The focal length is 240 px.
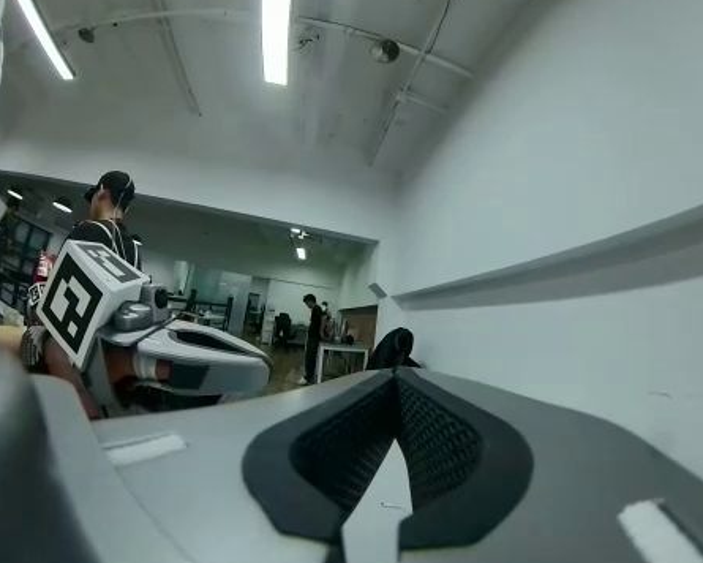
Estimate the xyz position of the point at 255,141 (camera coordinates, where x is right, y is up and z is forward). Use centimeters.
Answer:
(-139.4, 185.2, 291.1)

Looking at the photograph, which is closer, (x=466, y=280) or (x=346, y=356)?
(x=466, y=280)

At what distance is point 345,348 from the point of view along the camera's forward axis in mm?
4345

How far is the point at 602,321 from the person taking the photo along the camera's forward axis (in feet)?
1.895

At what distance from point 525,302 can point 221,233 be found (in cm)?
638.4

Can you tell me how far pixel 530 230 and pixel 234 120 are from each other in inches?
147.56

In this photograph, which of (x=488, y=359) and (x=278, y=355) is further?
(x=278, y=355)

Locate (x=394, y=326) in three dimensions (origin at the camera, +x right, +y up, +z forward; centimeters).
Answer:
(51.5, -56.5, 290.2)

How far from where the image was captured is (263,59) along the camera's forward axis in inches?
53.33

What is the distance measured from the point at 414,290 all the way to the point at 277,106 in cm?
272.5

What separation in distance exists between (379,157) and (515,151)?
2.265m

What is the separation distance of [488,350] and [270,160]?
324.1 cm

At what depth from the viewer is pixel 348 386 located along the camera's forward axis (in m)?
0.097

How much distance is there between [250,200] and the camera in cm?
284.4

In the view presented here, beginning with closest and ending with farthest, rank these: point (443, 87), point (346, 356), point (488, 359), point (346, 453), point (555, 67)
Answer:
point (346, 453) → point (555, 67) → point (488, 359) → point (443, 87) → point (346, 356)

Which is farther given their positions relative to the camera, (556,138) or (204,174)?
(204,174)

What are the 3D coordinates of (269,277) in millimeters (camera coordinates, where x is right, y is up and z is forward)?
(-1991, 75, 5790)

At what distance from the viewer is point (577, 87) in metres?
0.499

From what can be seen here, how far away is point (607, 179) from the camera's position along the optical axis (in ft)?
1.494

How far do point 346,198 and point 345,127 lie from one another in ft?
3.021

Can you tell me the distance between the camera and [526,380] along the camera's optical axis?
0.920 metres

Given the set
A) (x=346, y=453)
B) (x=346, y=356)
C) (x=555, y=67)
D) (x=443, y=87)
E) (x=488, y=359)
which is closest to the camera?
(x=346, y=453)

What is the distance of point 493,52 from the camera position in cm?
105.4
